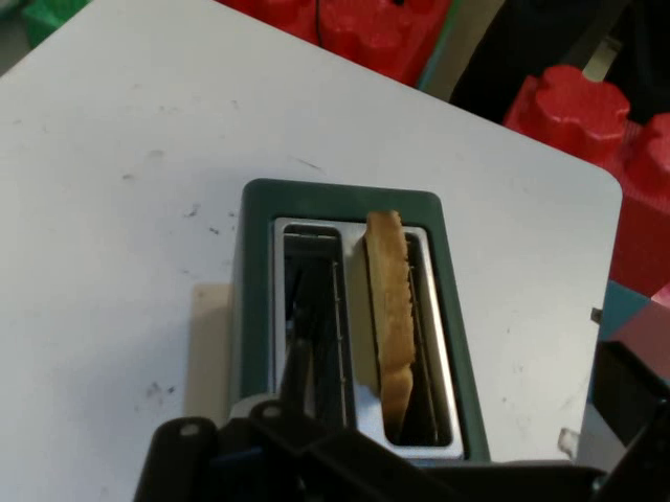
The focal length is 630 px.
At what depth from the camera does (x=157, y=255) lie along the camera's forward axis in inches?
20.80

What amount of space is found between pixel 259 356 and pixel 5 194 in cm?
33.3

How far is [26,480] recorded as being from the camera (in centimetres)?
41.5

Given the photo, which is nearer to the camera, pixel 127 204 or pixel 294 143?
pixel 127 204

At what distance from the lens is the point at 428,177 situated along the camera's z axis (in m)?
0.638

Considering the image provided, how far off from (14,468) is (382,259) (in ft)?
0.959

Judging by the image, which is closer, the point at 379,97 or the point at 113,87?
the point at 113,87

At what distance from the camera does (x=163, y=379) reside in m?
0.470

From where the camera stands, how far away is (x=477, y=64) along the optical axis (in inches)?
41.70

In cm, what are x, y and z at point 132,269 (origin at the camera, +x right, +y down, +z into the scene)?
(-16.5, 1.5, 51.7)

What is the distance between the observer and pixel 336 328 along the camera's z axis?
14.12 inches

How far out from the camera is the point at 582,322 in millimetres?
571

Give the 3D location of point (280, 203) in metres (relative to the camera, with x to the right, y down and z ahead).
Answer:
(-0.033, -0.028, 0.379)

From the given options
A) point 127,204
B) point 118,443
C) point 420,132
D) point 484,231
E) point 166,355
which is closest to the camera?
point 118,443

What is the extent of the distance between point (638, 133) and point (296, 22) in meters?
0.491

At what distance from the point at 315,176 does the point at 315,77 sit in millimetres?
141

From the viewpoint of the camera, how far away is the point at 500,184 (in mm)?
651

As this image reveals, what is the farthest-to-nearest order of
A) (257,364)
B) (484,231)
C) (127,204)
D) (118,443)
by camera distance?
1. (484,231)
2. (127,204)
3. (118,443)
4. (257,364)

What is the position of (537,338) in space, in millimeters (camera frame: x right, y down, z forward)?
(175, 77, 552)

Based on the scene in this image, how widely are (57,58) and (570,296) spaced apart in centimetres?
54.6

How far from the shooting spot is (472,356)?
531 millimetres

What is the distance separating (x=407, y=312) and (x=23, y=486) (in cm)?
29.1

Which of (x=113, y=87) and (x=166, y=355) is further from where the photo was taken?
(x=113, y=87)
